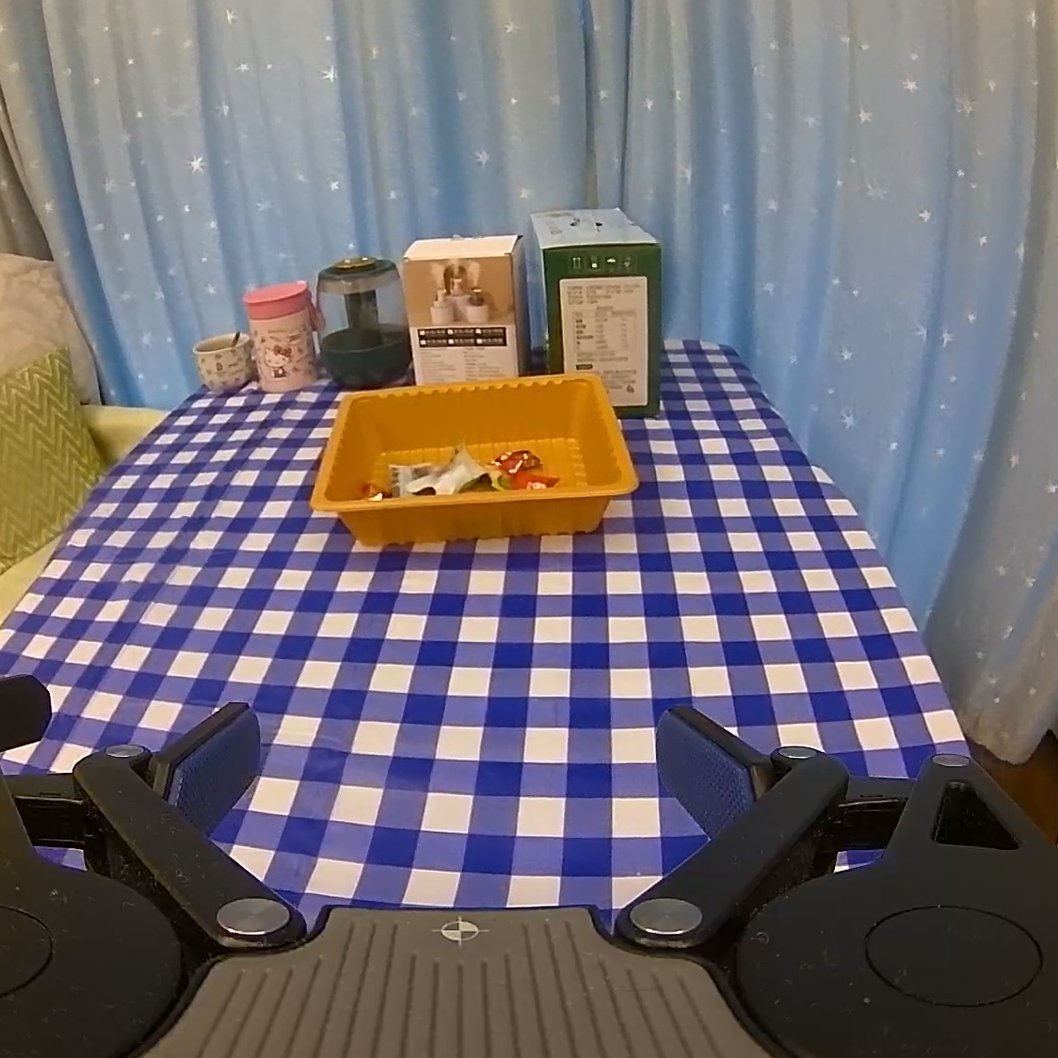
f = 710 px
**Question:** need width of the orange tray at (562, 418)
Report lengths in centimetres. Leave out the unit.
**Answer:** 27.4

